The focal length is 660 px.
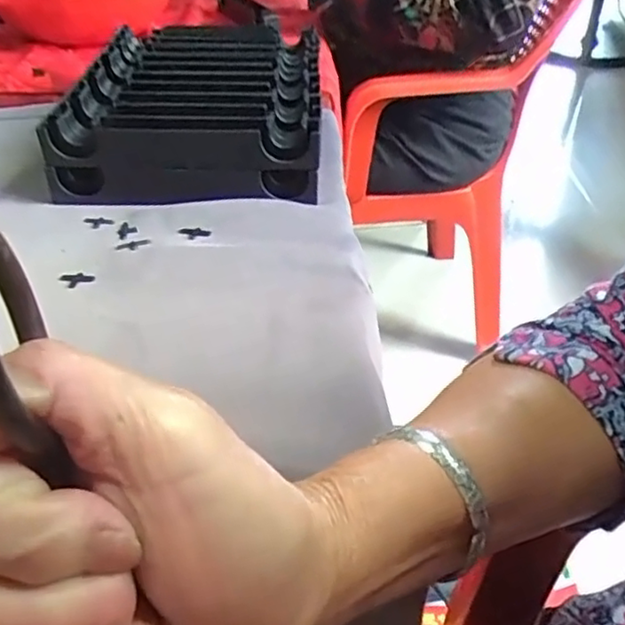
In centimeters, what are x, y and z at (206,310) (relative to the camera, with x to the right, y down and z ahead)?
(-6.0, -0.1, 37.3)

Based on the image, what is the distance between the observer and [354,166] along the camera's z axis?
0.90m

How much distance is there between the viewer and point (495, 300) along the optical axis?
1.18 metres

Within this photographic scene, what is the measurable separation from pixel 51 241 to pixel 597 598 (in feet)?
1.28

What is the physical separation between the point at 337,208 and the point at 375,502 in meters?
0.33

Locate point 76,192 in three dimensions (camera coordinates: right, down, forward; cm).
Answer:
(-17.2, -8.8, 48.0)

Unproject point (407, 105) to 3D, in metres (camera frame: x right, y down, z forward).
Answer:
(0.120, -0.262, 0.835)

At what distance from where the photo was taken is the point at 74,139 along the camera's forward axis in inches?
18.23

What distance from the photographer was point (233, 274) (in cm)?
40.1

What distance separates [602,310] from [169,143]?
0.30 metres

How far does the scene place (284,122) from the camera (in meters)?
0.50

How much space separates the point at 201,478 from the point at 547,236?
264.2 cm

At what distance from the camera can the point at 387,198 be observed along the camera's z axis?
96.1 centimetres

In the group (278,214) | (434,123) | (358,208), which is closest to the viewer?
(278,214)

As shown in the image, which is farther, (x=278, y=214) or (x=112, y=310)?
(x=278, y=214)

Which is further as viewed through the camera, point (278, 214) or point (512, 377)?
point (278, 214)

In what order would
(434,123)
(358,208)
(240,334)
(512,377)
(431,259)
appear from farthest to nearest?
(431,259), (358,208), (434,123), (240,334), (512,377)

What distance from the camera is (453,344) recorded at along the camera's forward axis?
1232 mm

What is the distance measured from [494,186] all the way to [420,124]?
0.769ft

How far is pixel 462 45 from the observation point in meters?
0.84

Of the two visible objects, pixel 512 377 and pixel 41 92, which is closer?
pixel 512 377

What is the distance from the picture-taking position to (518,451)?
0.758 ft

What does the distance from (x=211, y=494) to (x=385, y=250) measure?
4.323ft
